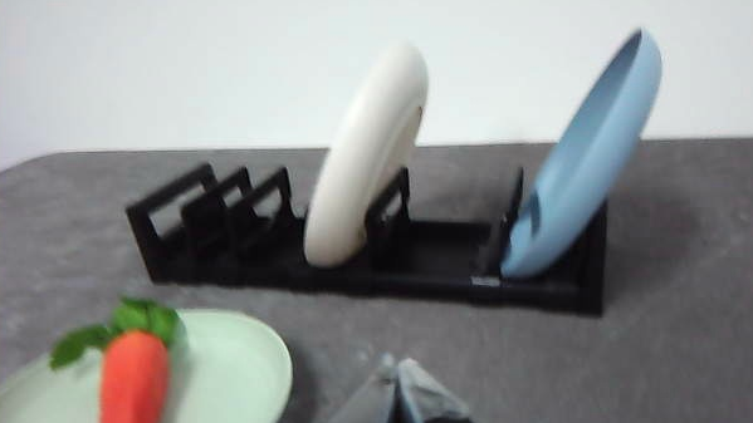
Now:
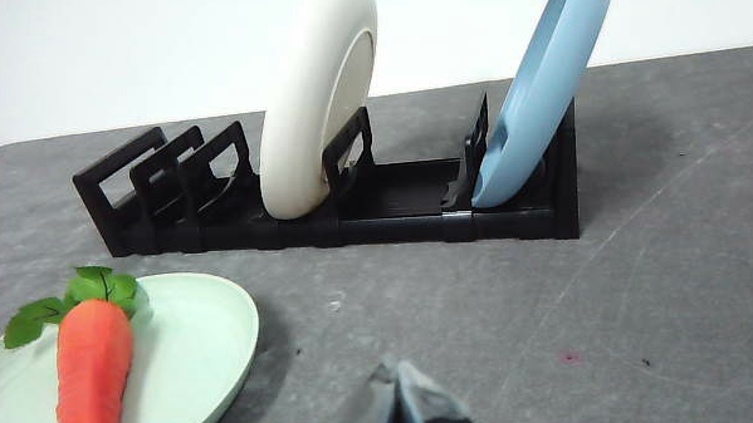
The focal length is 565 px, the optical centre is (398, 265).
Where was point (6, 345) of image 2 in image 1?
[51, 367]
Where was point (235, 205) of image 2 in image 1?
[273, 243]
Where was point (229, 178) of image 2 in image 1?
[270, 218]
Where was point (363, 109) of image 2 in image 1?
[405, 170]
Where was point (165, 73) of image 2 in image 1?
[214, 105]
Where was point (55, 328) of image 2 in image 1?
[97, 353]
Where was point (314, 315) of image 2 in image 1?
[342, 366]
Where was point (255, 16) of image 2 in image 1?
[307, 62]
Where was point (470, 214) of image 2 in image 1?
[499, 282]
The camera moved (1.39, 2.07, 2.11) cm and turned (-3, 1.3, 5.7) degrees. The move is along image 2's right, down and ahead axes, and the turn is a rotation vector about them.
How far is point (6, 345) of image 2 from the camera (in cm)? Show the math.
In image 1: (51, 367)
Lens distortion: small
With the camera's turn undone = (51, 367) rotated by (3, -1.3, -5.7) degrees = (47, 373)
Disparity in x = 47 − 6 = 41 px
Pixels from centre = 47 − 398 = -351 px
Depth = (focal length × move right − pixels from centre × move ahead) ÷ disparity = (565 × 1.39 − (-351) × 2.11) ÷ 41 = (785.35 − (-740.61)) ÷ 41 = 1525.96 ÷ 41 = 37.2 cm
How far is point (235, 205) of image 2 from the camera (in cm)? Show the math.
In image 1: (273, 243)
Lens distortion: small
With the camera's turn undone = (273, 243) rotated by (3, -1.3, -5.7) degrees = (256, 226)
Disparity in x = 256 − 235 = 21 px
Pixels from centre = 256 − 398 = -142 px
Depth = (focal length × move right − pixels from centre × move ahead) ÷ disparity = (565 × 1.39 − (-142) × 2.11) ÷ 21 = (785.35 − (-299.62)) ÷ 21 = 1084.97 ÷ 21 = 51.7 cm
